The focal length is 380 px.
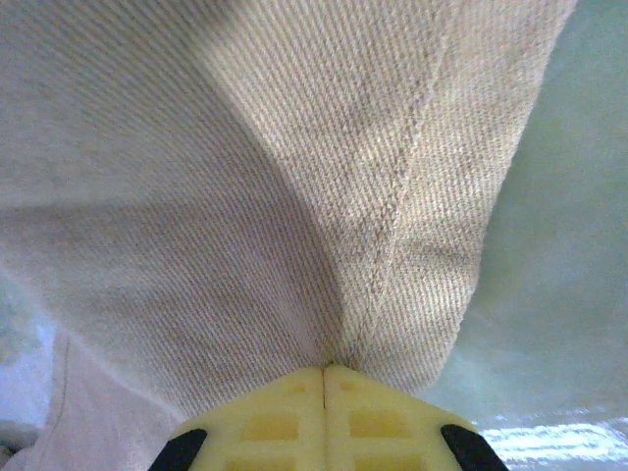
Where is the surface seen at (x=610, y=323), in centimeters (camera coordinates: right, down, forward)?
(6.3, 1.9, 8.1)

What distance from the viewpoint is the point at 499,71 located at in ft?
0.27

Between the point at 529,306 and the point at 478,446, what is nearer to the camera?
the point at 478,446

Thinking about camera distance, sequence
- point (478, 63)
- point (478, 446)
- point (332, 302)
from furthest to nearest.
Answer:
point (332, 302) → point (478, 63) → point (478, 446)

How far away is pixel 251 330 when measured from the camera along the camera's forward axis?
0.12m

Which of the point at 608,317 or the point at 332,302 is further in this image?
the point at 332,302

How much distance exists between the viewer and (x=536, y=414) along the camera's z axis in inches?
3.68

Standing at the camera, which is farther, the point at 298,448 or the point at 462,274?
the point at 462,274

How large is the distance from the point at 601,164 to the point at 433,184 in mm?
34

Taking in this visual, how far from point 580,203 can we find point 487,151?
0.072 feet

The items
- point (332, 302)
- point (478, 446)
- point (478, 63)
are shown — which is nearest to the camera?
point (478, 446)

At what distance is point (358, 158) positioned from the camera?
0.313ft

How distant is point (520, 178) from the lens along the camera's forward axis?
0.09 metres

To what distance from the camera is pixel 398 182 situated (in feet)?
0.31

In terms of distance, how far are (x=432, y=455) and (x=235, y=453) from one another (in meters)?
0.03

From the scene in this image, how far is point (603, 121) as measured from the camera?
75 millimetres

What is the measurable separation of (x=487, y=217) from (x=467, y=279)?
1.6 centimetres

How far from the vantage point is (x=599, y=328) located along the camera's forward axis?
0.272ft

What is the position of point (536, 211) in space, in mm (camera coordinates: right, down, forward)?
(49, -6, 85)

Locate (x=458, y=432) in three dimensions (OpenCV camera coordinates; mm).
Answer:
(25, 34, 65)

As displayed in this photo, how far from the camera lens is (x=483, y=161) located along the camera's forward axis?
8.7 cm
